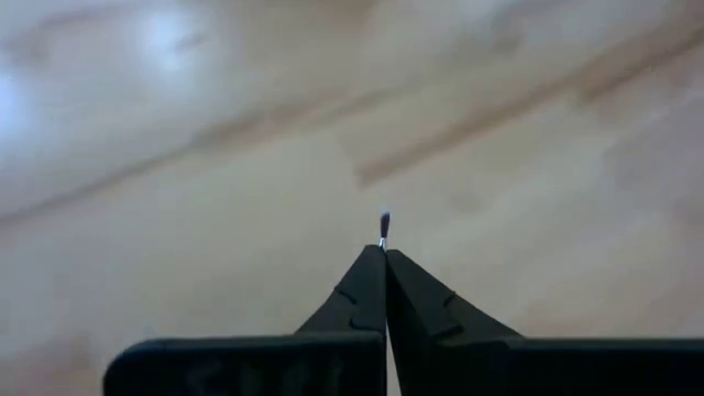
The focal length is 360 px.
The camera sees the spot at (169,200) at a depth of 166 millimetres.
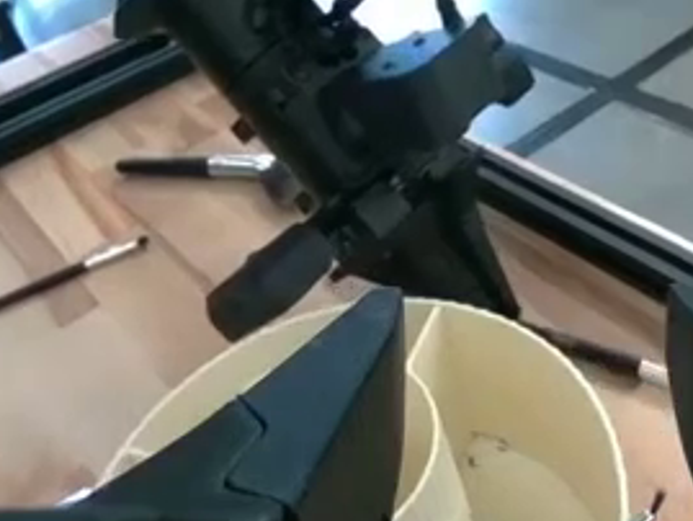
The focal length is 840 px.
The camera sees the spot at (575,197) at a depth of 412 millimetres.
